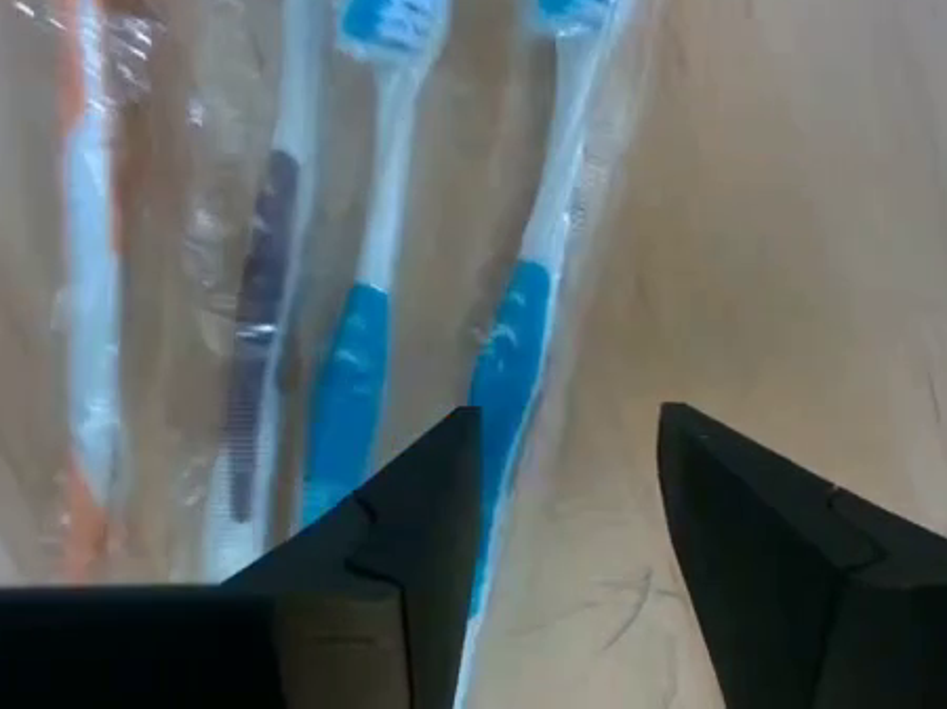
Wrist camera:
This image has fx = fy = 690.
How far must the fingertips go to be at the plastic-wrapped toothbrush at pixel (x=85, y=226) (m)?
Approximately 0.092 m.
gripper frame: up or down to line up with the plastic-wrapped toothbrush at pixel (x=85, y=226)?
Up.
